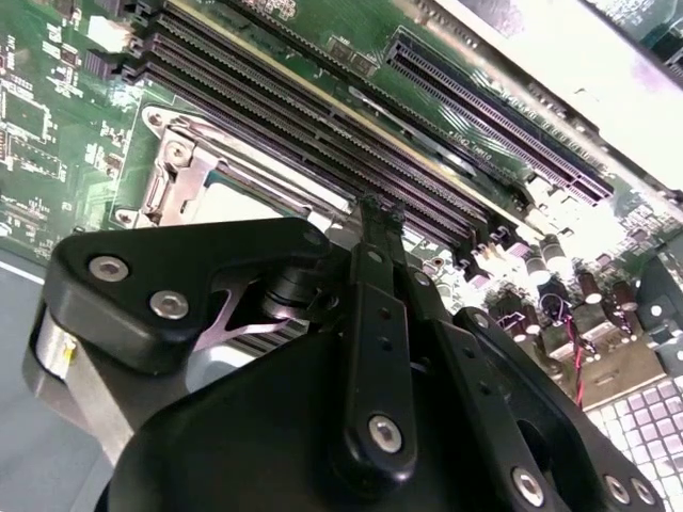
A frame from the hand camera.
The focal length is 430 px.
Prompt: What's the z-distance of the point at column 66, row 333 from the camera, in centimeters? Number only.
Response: 7

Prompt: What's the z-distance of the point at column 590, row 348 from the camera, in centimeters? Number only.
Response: 19

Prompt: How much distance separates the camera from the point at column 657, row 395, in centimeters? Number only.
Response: 16

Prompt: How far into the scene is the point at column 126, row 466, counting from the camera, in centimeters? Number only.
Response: 5

